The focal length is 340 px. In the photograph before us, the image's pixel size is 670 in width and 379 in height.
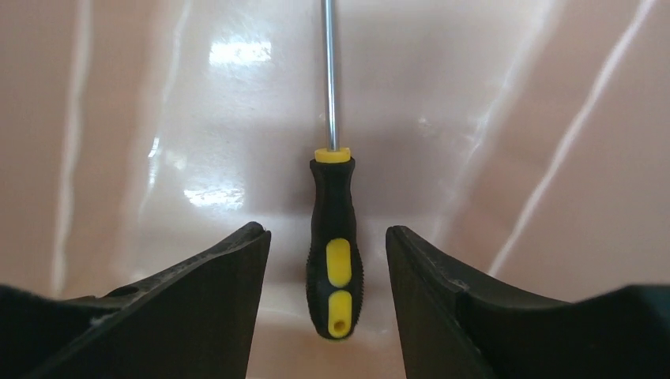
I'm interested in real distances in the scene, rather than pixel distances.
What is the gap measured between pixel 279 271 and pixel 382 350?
0.082 m

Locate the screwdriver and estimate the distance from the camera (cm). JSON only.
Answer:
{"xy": [335, 260], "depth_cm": 16.0}

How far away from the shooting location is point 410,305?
10.5cm

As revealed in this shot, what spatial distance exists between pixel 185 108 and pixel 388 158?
0.102 m

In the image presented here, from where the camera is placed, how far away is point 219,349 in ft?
0.283

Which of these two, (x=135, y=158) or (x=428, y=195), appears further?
(x=428, y=195)

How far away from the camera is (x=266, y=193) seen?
0.582ft

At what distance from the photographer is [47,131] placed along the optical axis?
0.110 metres

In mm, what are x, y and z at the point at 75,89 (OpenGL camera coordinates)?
(-87, 33, -114)

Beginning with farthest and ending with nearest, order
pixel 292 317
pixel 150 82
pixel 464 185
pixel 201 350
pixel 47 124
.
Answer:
1. pixel 292 317
2. pixel 464 185
3. pixel 150 82
4. pixel 47 124
5. pixel 201 350

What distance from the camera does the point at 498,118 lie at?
172mm

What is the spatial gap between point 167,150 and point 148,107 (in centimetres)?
2.2

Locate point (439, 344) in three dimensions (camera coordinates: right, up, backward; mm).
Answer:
(25, -36, -78)

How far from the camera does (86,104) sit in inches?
4.71

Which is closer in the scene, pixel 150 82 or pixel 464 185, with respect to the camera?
pixel 150 82

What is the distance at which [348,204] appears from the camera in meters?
0.161

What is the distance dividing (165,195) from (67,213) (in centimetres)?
4.8

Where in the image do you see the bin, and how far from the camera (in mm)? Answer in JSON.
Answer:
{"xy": [513, 118], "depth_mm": 170}

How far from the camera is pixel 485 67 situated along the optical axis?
0.163m
